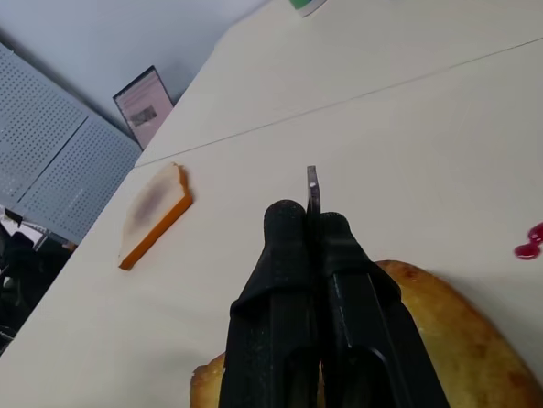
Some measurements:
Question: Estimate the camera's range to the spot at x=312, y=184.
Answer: roughly 9.5 centimeters

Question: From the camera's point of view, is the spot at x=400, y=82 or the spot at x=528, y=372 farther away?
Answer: the spot at x=400, y=82

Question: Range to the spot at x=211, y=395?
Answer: roughly 17.6 centimeters

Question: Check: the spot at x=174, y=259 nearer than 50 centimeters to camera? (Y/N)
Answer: Y

